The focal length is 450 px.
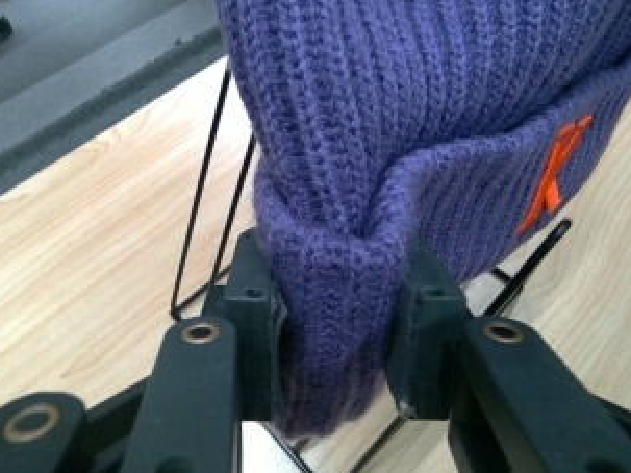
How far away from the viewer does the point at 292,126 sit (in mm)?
68

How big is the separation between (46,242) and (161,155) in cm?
12.0

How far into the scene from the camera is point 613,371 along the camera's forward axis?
0.975 ft

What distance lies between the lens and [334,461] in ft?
0.873

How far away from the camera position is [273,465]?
264mm

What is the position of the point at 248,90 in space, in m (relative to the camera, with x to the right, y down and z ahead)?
(-0.010, -0.022, 0.068)

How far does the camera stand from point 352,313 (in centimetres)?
7.9

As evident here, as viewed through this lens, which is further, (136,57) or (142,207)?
(136,57)

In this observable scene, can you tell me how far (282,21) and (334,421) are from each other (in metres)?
0.078

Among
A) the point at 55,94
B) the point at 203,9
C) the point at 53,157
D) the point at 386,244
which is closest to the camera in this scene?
the point at 386,244

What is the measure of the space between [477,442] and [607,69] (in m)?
0.087

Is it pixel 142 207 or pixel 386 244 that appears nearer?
pixel 386 244

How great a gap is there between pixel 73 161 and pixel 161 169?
0.277ft

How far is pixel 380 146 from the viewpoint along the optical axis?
0.250 ft

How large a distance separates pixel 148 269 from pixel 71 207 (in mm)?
98

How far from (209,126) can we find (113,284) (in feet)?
0.565

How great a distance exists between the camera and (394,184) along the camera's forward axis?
0.079 metres

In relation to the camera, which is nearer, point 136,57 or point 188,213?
point 188,213

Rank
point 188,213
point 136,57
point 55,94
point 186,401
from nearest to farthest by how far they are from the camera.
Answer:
point 186,401 < point 188,213 < point 55,94 < point 136,57

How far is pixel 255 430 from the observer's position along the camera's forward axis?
0.274m

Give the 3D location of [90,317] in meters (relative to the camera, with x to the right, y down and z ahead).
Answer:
(-0.161, 0.058, 0.311)

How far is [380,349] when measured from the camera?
0.283ft

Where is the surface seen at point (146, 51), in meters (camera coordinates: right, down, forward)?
(-0.539, -0.591, 1.395)
